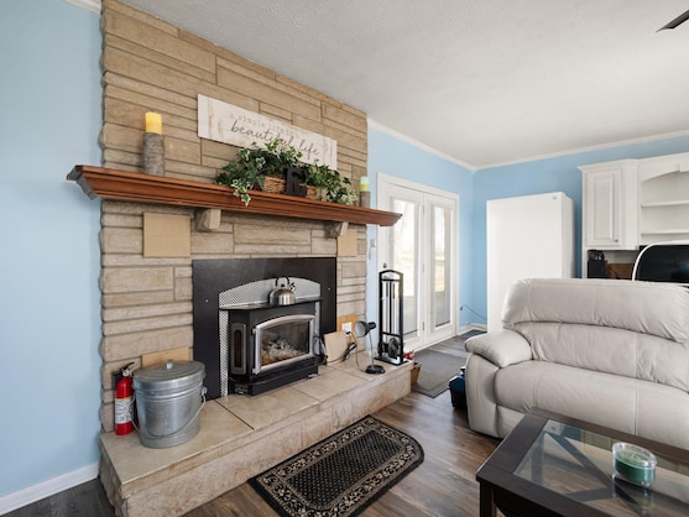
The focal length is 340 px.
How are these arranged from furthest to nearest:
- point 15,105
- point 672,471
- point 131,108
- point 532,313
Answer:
point 532,313 → point 131,108 → point 15,105 → point 672,471

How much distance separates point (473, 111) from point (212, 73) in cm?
239

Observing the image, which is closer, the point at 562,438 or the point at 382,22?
the point at 562,438

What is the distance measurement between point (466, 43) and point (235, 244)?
200cm

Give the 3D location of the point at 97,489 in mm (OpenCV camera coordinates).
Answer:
(-1253, 1166, 1703)

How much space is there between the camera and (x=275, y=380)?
2263 millimetres

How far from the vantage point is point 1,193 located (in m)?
1.55

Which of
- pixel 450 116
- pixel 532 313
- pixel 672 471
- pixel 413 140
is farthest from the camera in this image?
pixel 413 140

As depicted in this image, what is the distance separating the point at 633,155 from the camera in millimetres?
4194

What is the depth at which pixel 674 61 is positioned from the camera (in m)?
2.50

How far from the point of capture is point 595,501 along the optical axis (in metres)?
1.10

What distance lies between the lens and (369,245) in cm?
346

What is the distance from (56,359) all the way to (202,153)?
1380 millimetres

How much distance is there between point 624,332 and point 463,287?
3000 millimetres

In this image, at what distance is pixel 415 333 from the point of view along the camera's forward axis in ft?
13.9

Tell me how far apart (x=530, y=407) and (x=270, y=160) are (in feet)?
7.26

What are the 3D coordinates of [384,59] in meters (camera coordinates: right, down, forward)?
(0.28, -1.40, 2.42)

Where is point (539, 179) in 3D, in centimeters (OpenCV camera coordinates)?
(272, -110, 484)

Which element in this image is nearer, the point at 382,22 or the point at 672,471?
the point at 672,471

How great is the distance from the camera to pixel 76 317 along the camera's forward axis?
1732mm

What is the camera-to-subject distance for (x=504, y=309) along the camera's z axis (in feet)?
8.96

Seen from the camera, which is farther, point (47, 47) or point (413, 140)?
point (413, 140)

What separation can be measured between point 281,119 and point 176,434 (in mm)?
2178
